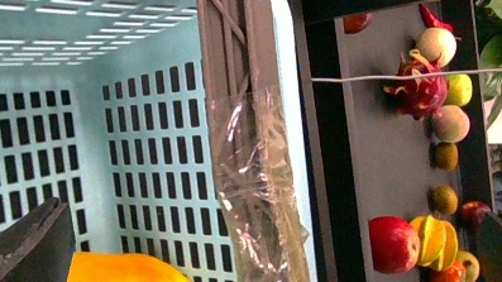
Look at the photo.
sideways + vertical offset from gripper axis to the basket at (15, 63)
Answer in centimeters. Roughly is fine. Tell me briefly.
Move the gripper 16 cm left and 8 cm down.
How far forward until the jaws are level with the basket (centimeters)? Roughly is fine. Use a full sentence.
In the gripper's forward direction, the gap from the tips to the basket measures 26 cm.
